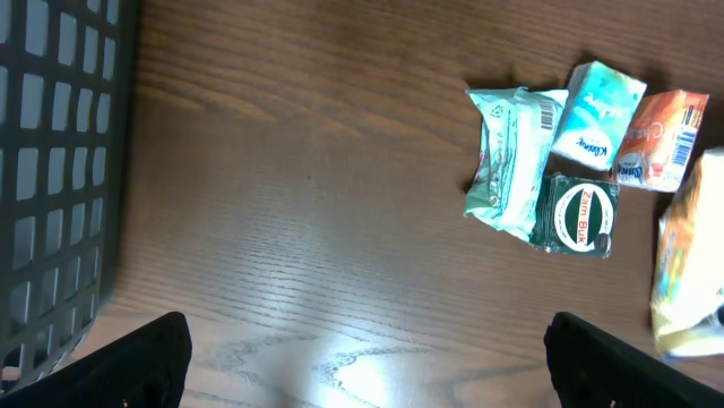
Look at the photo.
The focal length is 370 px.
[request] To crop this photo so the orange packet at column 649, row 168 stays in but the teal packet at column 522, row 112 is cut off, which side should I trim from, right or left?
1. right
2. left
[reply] 2
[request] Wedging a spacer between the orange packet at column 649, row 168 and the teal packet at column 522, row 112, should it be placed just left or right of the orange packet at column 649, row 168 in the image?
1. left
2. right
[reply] 1
